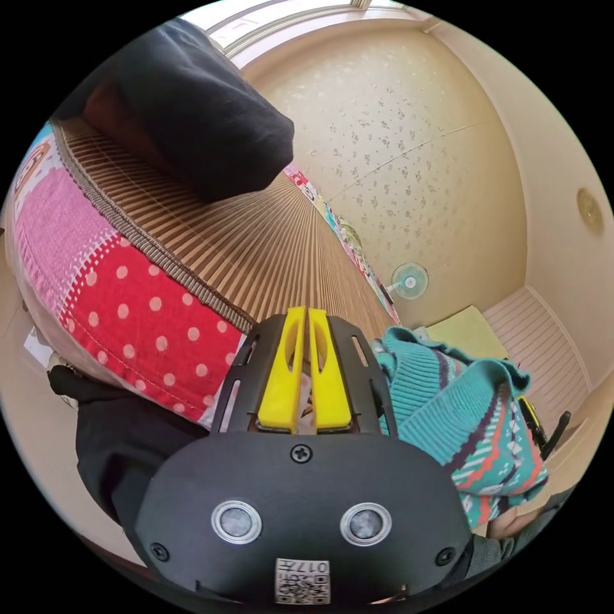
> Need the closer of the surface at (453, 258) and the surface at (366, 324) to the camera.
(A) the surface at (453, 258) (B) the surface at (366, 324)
(B)
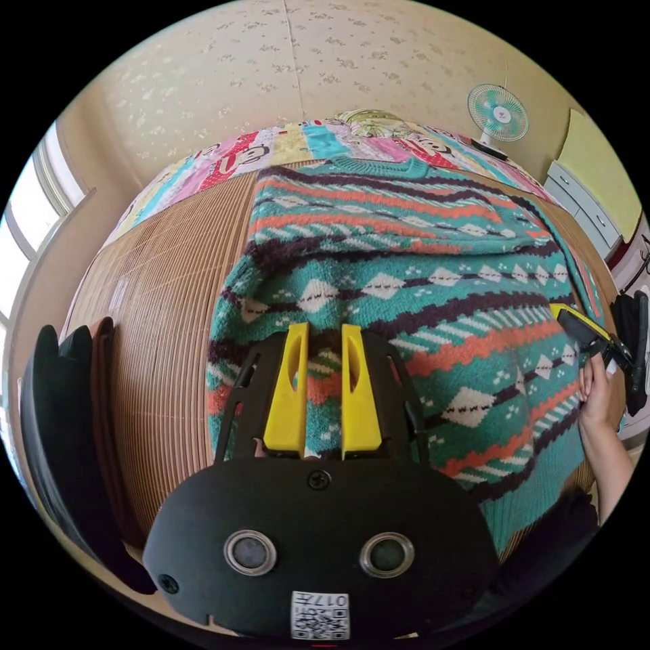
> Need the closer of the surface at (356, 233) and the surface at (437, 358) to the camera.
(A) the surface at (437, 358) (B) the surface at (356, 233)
(A)
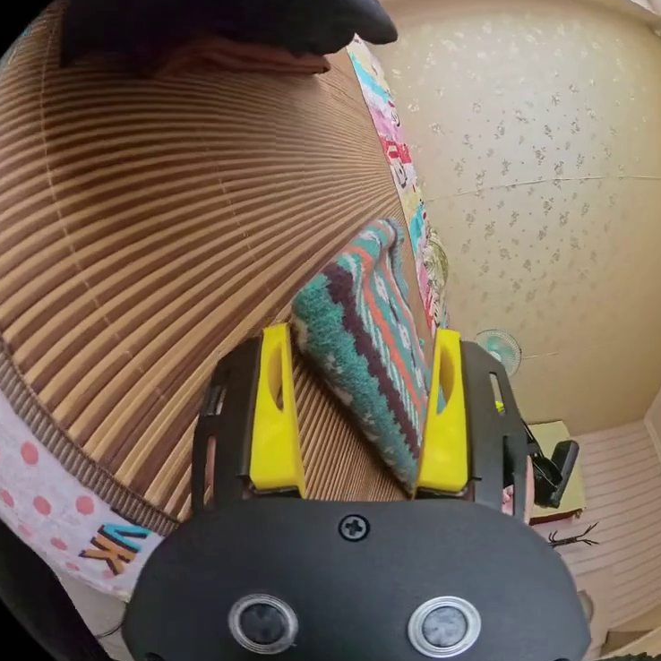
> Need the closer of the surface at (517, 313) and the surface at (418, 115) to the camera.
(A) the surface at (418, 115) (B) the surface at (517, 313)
(A)
